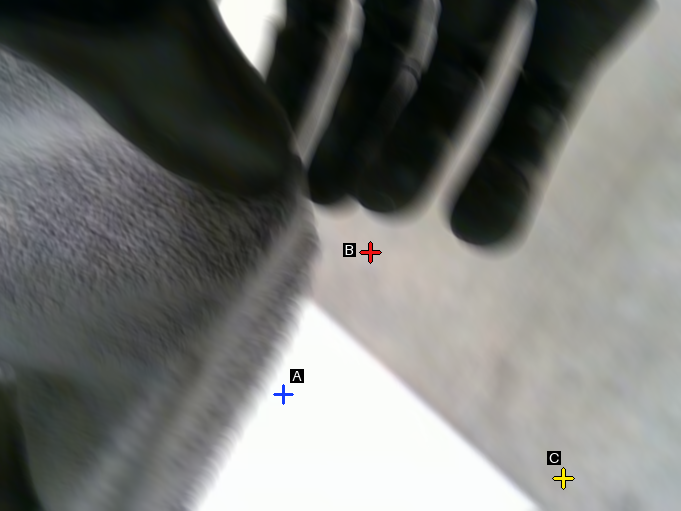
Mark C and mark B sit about 38 centimetres from each other.
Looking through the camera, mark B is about 79 centimetres away.
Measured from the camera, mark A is 57 centimetres away.
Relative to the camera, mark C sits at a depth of 60 centimetres.
